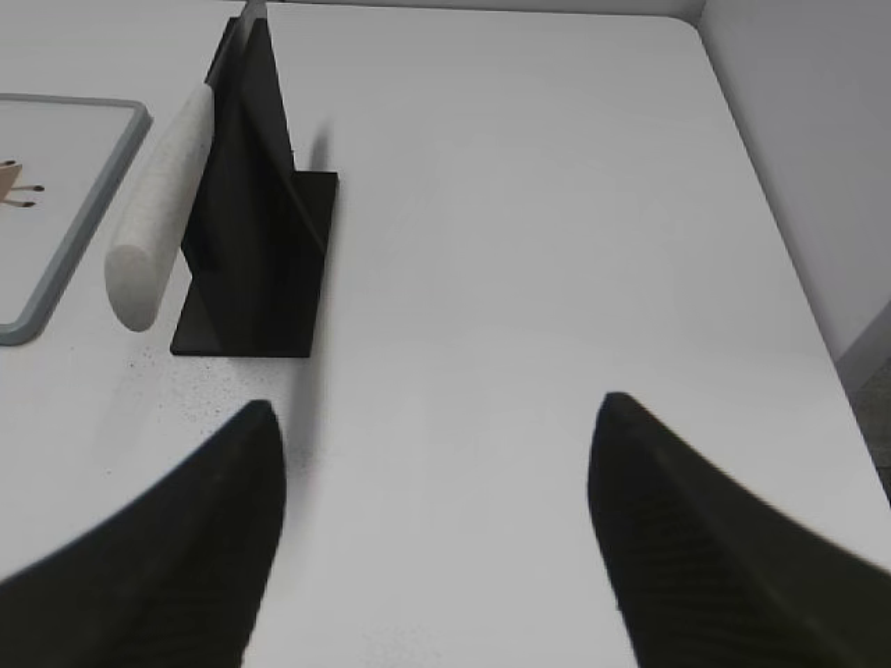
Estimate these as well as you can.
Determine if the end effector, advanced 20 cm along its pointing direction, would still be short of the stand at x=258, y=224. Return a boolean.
true

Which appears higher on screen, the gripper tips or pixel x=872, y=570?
the gripper tips

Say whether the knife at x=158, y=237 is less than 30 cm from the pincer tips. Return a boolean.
true

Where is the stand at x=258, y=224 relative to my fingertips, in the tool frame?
left 9.7 cm / down 4.2 cm / forward 27.0 cm

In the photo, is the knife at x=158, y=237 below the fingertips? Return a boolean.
false

